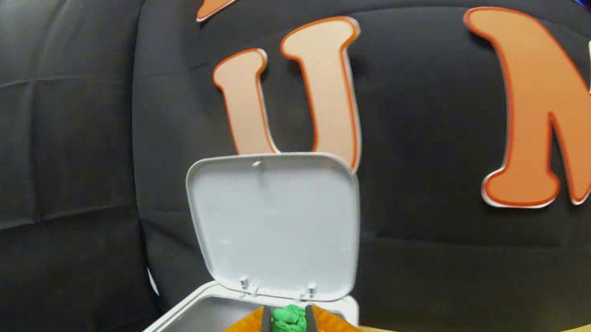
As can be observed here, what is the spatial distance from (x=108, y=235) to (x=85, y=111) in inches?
13.59

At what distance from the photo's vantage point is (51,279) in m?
0.436

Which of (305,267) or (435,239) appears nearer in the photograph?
(305,267)

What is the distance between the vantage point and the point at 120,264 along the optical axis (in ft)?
1.556

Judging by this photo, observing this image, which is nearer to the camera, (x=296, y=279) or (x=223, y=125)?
(x=296, y=279)

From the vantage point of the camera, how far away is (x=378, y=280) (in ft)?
1.376

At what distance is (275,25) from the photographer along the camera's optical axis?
40.1cm

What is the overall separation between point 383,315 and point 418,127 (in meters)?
0.407

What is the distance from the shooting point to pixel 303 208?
253 millimetres

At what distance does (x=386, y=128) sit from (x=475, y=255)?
264mm

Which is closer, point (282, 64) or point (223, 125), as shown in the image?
point (282, 64)

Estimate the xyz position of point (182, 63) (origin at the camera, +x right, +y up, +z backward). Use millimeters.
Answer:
(-233, 267, -498)

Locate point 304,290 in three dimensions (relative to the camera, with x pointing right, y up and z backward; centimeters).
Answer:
(1.3, -16.1, -27.1)

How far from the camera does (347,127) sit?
38.5 cm

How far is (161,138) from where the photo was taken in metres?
0.497

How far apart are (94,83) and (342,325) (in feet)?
2.318

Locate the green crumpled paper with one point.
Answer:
[289,330]

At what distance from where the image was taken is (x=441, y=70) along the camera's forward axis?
295mm
